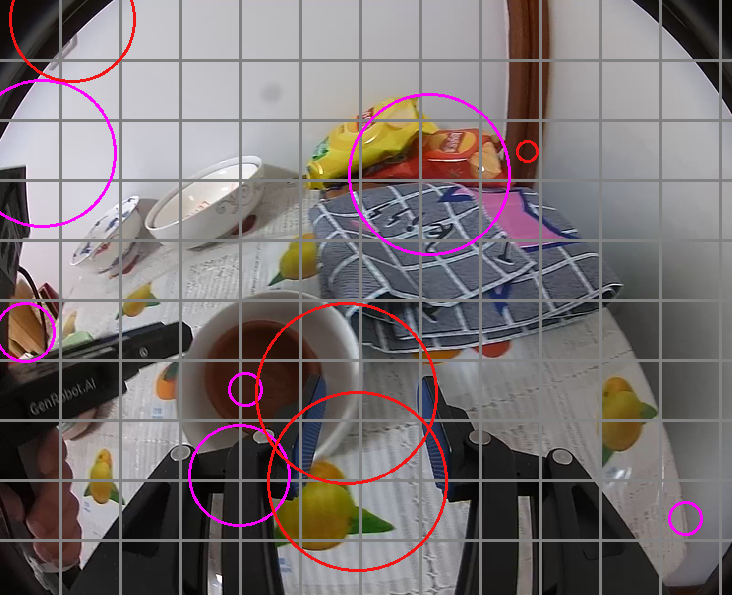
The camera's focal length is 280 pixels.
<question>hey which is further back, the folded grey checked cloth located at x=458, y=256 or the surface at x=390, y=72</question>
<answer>the surface at x=390, y=72</answer>
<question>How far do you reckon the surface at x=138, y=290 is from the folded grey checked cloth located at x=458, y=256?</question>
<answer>40 centimetres</answer>
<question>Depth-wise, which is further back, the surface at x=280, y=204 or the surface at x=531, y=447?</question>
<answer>the surface at x=280, y=204</answer>
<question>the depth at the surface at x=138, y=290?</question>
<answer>30 centimetres</answer>
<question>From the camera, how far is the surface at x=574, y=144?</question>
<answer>31 centimetres</answer>
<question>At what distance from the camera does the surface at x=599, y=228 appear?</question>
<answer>31 centimetres</answer>
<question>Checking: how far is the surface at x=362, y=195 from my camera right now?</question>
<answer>28 centimetres</answer>
